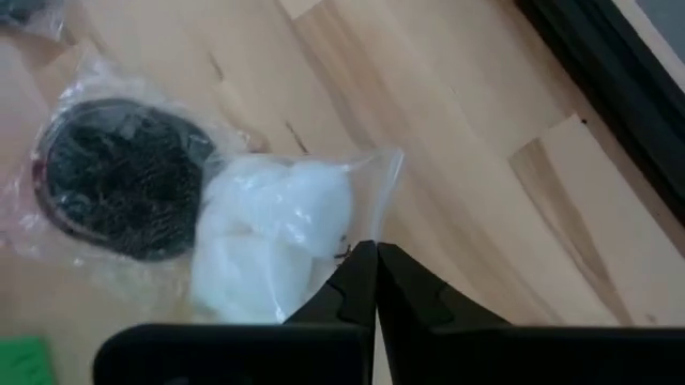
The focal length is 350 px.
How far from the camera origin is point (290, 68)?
17.6 cm

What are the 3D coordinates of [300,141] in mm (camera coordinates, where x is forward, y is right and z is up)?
(174, -21, 26)

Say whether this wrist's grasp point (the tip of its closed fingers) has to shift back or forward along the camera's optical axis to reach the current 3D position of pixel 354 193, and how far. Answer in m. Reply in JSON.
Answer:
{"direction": "forward", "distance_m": 0.059}

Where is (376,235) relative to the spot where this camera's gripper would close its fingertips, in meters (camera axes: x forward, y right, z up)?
(0.060, 0.006, -0.002)

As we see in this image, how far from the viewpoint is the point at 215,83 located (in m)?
0.18

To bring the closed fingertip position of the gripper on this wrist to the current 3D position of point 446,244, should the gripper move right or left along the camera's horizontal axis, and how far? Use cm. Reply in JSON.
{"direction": "right", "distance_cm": 4.0}

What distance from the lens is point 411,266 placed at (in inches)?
3.35

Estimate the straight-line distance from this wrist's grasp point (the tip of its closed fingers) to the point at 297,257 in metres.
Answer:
0.06

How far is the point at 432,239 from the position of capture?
6.59 inches

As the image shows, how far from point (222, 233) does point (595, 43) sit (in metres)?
0.19

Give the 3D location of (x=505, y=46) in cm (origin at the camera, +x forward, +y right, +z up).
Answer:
(17.0, 8.0, 7.3)

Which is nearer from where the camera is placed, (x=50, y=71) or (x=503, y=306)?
(x=503, y=306)

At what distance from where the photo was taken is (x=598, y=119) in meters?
0.17

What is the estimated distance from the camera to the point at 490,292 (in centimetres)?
16.4

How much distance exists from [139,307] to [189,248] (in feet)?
0.14

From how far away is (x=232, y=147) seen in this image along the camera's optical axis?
0.17 meters

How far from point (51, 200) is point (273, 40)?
14.1 centimetres

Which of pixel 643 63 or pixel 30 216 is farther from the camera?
pixel 30 216

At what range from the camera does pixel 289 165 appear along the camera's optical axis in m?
0.17

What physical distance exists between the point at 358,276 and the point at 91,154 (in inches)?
6.47

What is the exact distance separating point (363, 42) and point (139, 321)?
7.10 inches

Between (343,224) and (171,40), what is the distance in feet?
0.43

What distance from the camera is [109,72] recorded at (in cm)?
18.2

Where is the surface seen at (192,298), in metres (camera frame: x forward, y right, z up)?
(0.170, -0.074, -0.051)
